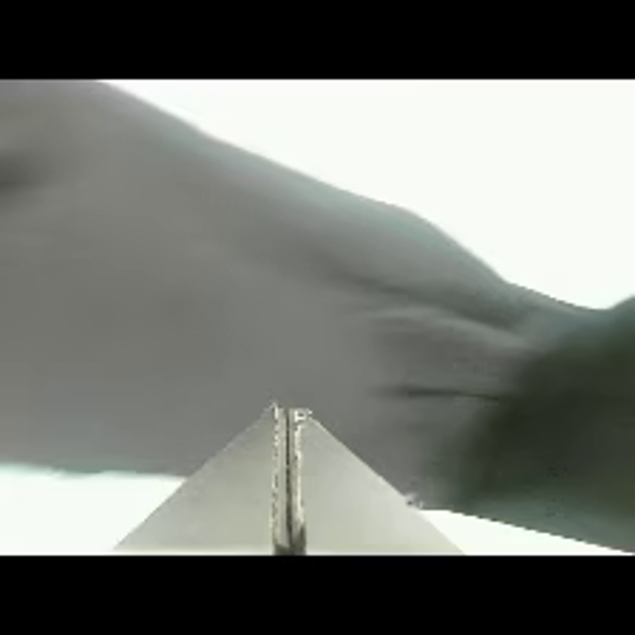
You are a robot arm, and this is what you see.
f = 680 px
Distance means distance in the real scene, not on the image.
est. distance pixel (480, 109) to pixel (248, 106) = 14 cm
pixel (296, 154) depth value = 32 cm
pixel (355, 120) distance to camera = 33 cm
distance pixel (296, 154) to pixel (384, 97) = 6 cm
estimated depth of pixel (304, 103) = 31 cm
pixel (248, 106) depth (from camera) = 30 cm
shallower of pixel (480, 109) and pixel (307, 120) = Pixel (307, 120)
